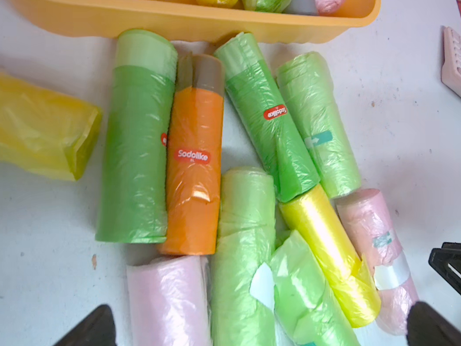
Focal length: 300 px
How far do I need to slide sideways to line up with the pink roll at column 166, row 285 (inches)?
left: 2.3
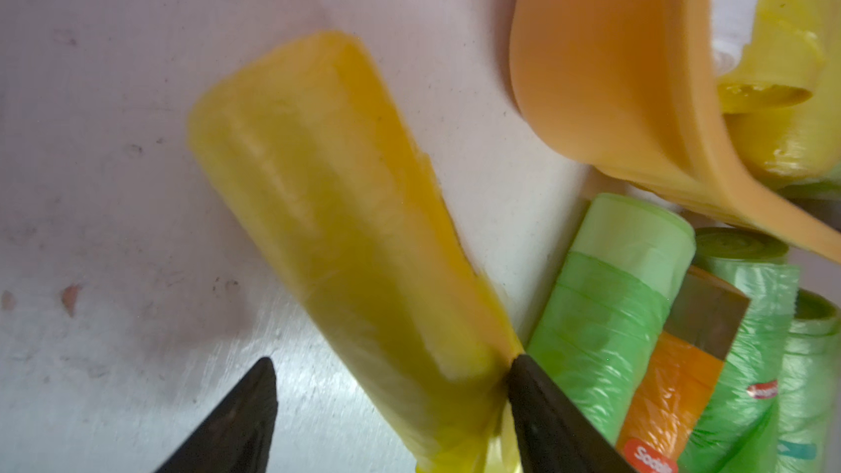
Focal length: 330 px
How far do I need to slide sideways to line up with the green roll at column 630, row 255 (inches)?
right: 3.8
